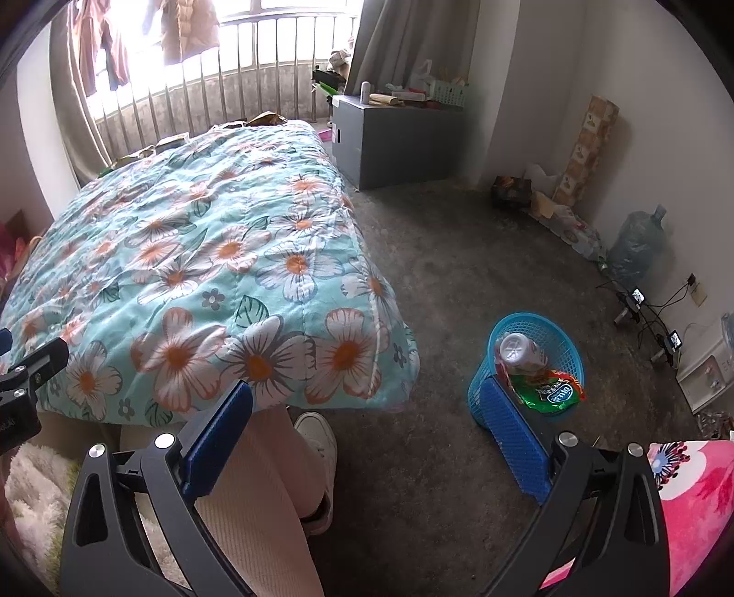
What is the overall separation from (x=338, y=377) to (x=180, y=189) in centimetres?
32.5

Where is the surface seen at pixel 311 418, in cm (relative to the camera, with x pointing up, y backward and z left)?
(-24.8, -57.5, 11.4)

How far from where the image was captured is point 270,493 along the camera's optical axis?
204 millimetres

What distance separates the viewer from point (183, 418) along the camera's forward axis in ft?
0.505

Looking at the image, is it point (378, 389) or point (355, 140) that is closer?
point (378, 389)

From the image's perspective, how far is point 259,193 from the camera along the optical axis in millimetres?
287

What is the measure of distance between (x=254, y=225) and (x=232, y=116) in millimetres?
2298

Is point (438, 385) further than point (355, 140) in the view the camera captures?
No

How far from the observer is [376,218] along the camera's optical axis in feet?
3.707

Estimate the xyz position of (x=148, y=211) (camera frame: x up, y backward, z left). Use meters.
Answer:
(0.118, -0.267, 0.273)

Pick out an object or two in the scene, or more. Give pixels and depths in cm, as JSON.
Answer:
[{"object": "crushed can", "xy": [521, 352], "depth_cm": 48.4}, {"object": "grey floor", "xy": [459, 285], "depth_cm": 91.8}, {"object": "green snack wrapper", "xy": [553, 391], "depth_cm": 48.1}, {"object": "grey cabinet", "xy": [395, 138], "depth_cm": 111.2}, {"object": "white shoe", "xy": [317, 436], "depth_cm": 53.2}]

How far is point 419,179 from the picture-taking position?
135.3 cm

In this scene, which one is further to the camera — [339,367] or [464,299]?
[464,299]

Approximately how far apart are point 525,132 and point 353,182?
1.007 m

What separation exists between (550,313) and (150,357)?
42.55 inches

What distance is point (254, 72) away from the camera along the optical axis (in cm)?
152.8

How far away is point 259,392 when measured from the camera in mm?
171

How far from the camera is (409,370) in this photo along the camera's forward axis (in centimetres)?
21.6
